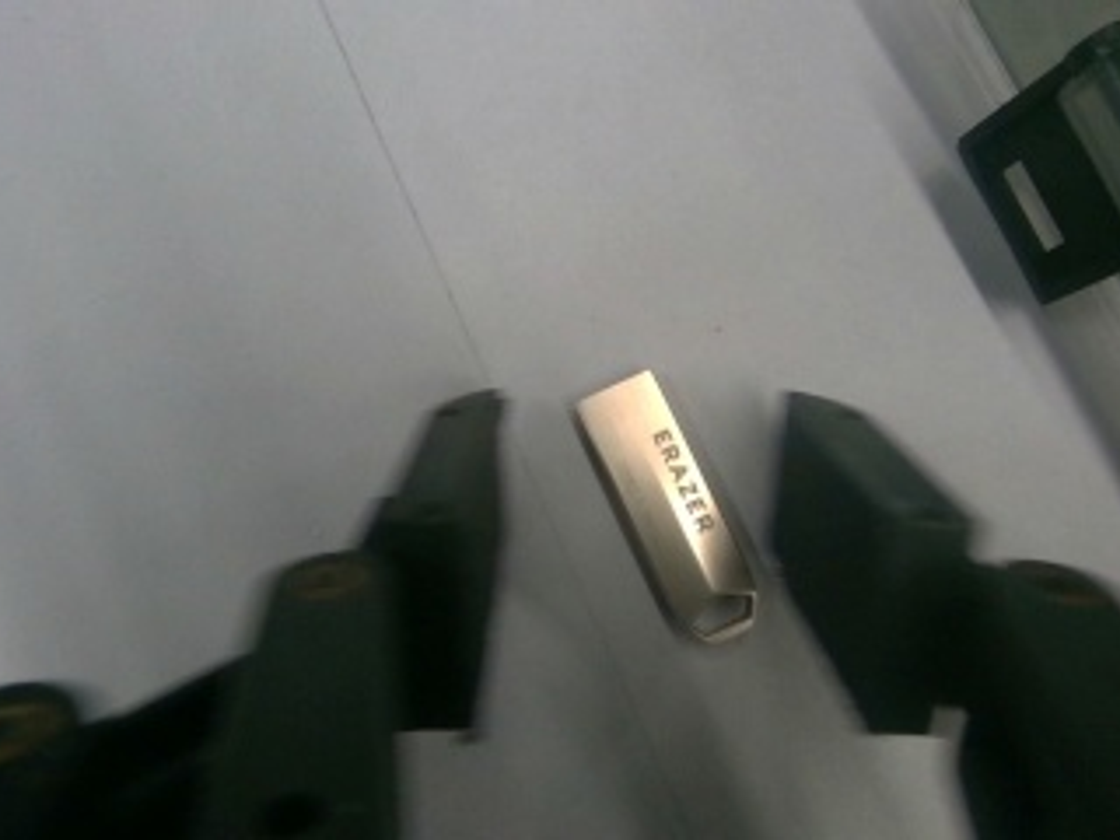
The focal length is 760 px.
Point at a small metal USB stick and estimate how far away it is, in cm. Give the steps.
Position in the image: (670, 505)
Endpoints: (610, 387), (734, 634)
Apparent span = √((734 - 610)² + (634 - 387)²) = 276 px
True span ≈ 3.8 cm
Depth = focal length × true span / apparent span = 760 × 3.8 / 276 = 10.5 cm
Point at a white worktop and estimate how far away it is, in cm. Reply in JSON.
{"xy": [96, 225], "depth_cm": 11.6}
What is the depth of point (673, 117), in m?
0.116
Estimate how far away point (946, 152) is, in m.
0.115
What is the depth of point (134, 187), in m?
0.116
